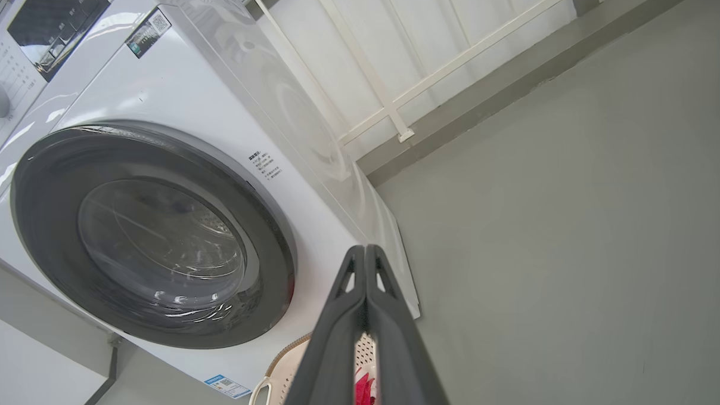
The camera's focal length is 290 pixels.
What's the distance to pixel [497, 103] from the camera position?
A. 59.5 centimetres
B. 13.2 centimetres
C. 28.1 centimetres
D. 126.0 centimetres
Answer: D
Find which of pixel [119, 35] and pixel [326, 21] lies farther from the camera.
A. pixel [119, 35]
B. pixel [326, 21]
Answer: B
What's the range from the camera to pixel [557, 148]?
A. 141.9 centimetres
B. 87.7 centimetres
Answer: B
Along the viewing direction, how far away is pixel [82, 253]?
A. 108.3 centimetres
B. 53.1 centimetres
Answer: B
